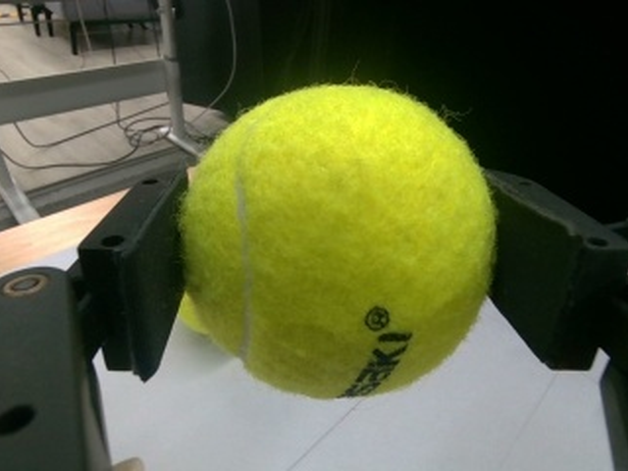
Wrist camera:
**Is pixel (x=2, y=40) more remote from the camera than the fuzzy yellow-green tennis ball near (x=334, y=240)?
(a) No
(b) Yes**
(b)

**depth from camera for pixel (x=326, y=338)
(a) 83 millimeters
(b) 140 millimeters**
(a)

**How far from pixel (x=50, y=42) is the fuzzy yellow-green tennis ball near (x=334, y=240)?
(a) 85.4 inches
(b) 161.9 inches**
(b)

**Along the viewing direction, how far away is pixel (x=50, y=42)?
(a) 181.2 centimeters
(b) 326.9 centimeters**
(b)

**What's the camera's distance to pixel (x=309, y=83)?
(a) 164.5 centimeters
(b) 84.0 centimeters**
(a)

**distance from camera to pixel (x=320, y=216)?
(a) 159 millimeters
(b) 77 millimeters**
(b)

